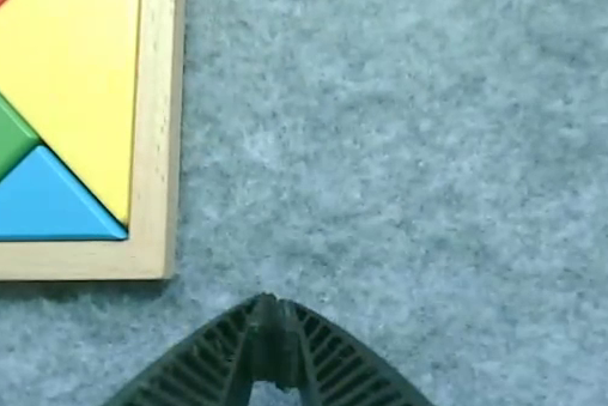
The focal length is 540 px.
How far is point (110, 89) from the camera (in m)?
0.138
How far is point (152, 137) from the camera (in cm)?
13.6
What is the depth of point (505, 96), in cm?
13.8
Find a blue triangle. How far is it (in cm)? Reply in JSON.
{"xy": [38, 203], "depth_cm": 13.6}
